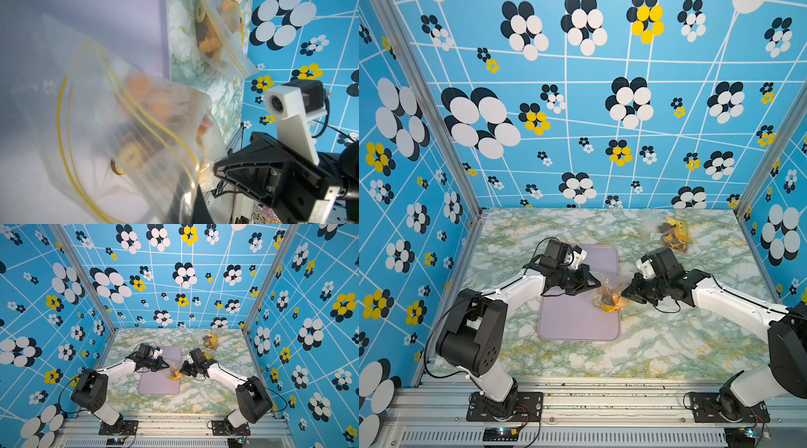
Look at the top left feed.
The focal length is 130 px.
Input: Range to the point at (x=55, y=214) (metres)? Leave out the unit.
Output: 0.111
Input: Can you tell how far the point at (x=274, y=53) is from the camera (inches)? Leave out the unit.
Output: 23.1
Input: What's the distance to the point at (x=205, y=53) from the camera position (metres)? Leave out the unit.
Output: 0.255
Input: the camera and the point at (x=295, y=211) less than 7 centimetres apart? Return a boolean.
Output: false
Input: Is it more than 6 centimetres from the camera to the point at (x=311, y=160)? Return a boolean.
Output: true
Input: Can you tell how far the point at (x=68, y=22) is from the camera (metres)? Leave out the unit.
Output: 0.100
